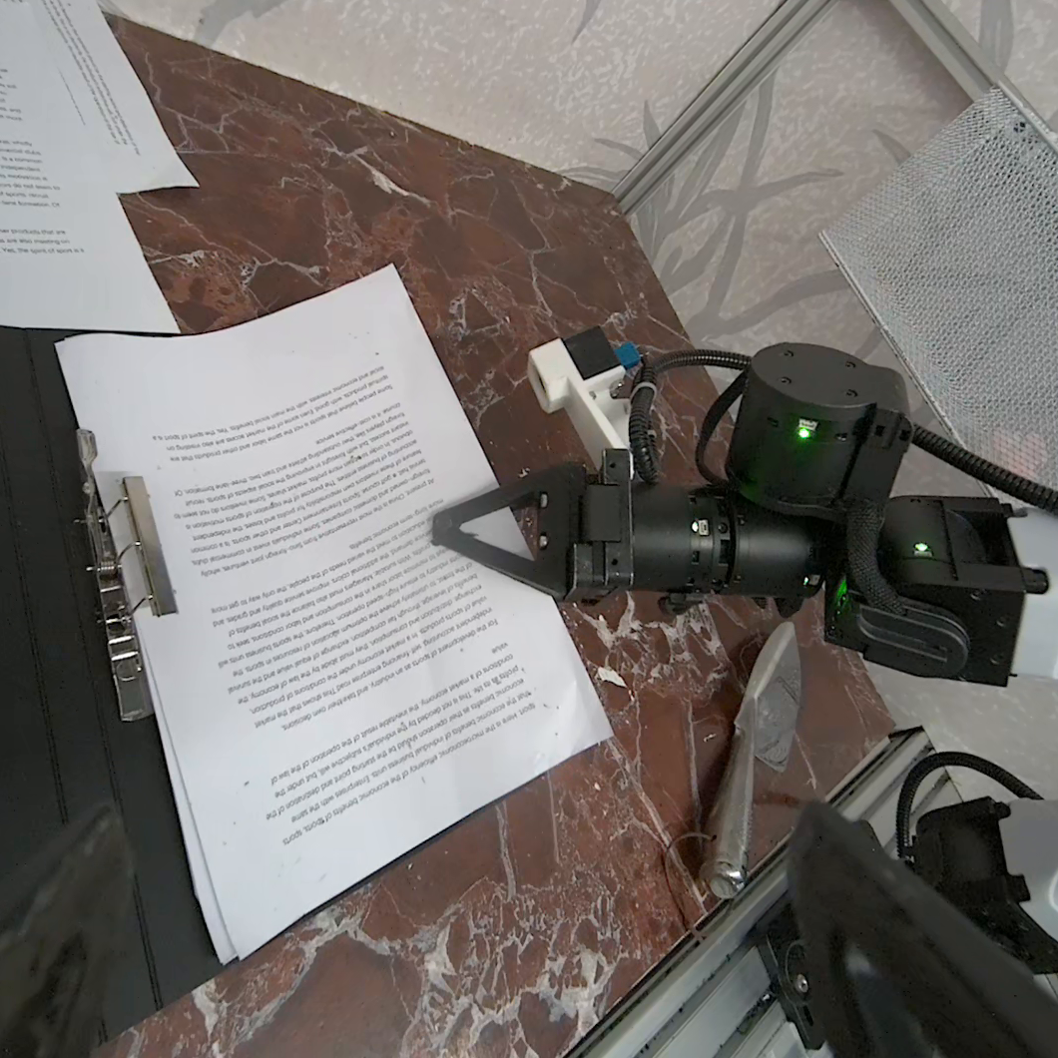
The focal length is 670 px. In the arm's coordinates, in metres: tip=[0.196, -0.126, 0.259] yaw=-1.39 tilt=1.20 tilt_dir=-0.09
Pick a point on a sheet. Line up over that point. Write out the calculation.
Sheet: at (364, 679)
Where the gripper would land: (86, 952)
Offset right in the picture ≈ 0.107 m
Offset up in the picture ≈ 0.121 m
Picture right, in the arm's axes = (cos(yaw), sin(yaw)) = (cos(-1.39), sin(-1.39)) = (0.180, -0.984)
Picture up, in the arm's axes = (-sin(yaw), cos(yaw)) = (0.984, 0.180)
Move = offset right × picture right + offset up × picture up = 0.107 × (0.180, -0.984) + 0.121 × (0.984, 0.180) = (0.138, -0.084) m
New position = tip + move = (0.196, -0.126) + (0.138, -0.084) = (0.334, -0.210) m
Length of the move = √(0.138² + (-0.084)²) = 0.162 m
Lined up to begin with (within 0.02 m)? 0.162 ≥ 0.02, so no
